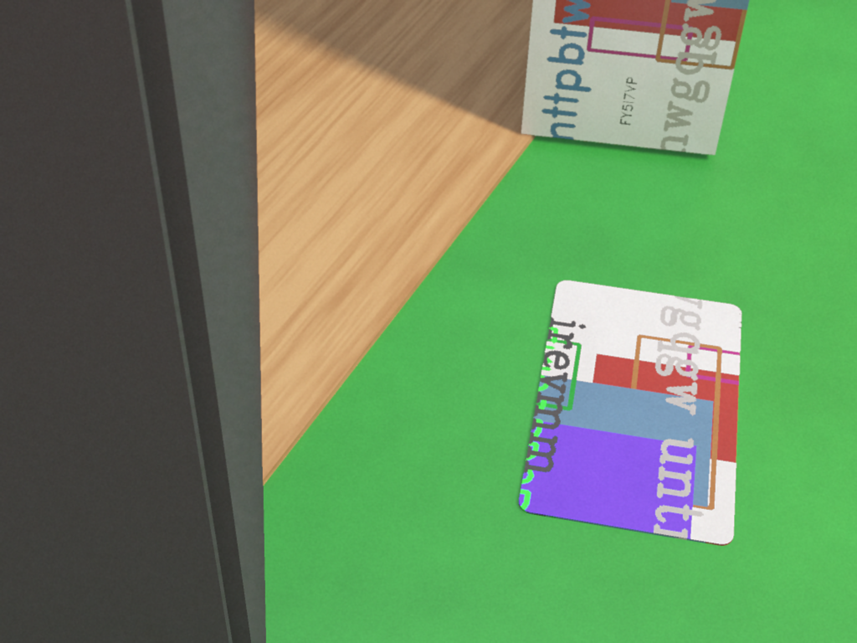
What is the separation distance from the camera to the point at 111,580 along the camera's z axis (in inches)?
8.88

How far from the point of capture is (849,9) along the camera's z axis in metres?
0.503

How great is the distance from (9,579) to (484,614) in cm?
12.8

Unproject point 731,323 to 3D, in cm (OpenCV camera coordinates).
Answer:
(8.8, 0.1, 38.4)

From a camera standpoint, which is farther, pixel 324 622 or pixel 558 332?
pixel 558 332

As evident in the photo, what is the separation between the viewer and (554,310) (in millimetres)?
386

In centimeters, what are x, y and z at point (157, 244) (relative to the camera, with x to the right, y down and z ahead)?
(-3.5, -1.0, 17.3)

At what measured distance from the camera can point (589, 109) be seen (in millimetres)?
430

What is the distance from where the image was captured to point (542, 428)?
1.165 ft

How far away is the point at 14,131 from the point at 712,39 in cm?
28.8

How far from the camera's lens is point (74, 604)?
22.9 centimetres

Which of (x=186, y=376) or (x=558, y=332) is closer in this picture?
(x=186, y=376)

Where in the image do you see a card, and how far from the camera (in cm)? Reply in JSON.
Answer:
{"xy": [637, 414], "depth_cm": 35.9}

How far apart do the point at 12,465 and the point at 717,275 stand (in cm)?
25.1

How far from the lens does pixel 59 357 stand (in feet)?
0.610

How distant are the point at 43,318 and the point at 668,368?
0.739 feet

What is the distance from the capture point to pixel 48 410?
19.4cm

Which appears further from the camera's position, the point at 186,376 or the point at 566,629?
the point at 566,629
